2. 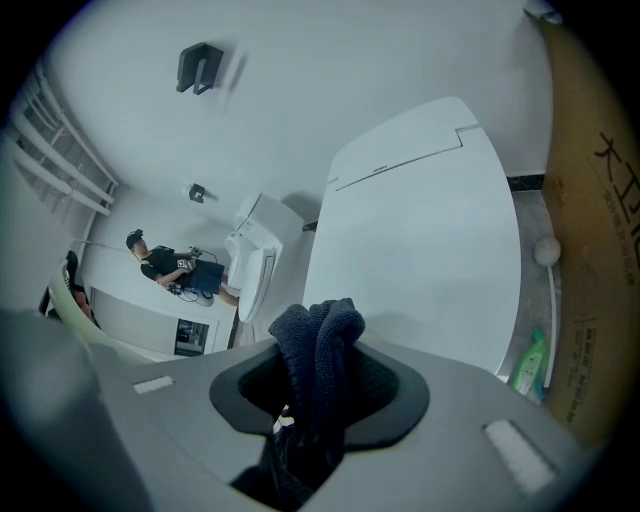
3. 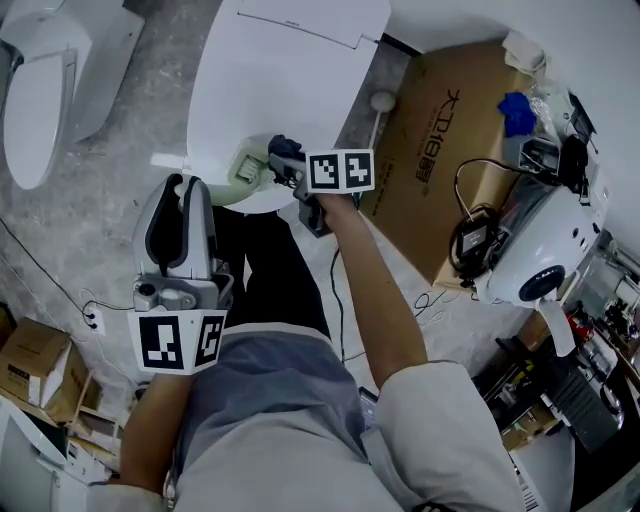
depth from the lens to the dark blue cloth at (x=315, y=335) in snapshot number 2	8.5 centimeters
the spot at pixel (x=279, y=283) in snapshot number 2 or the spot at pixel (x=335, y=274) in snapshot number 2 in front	the spot at pixel (x=335, y=274) in snapshot number 2
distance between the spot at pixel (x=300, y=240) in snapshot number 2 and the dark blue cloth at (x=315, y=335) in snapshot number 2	84.2 centimeters
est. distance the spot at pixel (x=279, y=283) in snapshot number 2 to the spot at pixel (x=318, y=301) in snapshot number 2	55.7 centimeters
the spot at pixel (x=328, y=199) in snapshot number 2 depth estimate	40.3 centimeters
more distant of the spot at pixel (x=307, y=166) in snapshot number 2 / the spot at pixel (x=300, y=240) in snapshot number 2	the spot at pixel (x=300, y=240) in snapshot number 2
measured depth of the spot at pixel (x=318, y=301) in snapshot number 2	31.8 centimeters
